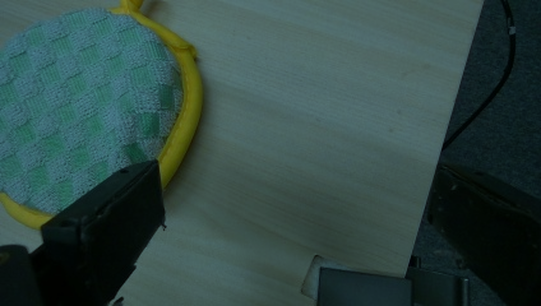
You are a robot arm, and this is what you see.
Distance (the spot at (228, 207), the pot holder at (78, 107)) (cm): 8.8
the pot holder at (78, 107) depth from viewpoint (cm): 13.2
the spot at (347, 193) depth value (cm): 14.6
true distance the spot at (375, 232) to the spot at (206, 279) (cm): 8.9
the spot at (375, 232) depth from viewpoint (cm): 14.1
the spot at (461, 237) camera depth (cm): 7.5
